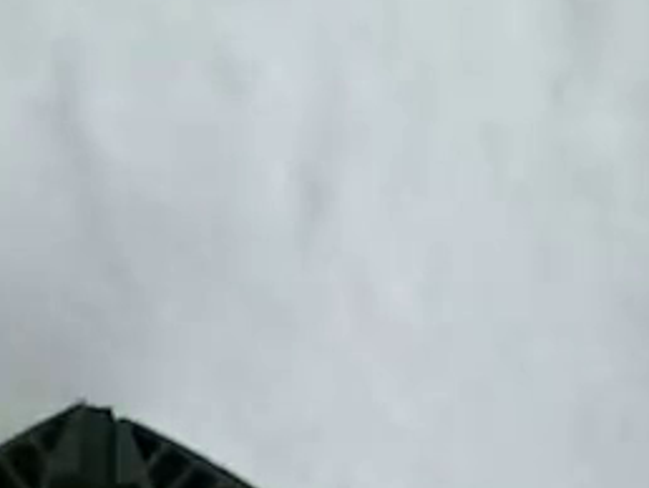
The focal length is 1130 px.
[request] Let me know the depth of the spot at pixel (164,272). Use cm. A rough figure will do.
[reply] 13 cm.
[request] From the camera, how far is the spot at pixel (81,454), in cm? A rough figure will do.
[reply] 12 cm.
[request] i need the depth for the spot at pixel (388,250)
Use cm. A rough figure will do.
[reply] 13 cm.
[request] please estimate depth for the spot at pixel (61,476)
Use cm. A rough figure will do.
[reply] 11 cm.
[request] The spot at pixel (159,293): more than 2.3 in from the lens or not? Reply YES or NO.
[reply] YES.
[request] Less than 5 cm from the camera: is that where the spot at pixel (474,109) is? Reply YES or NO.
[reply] NO.
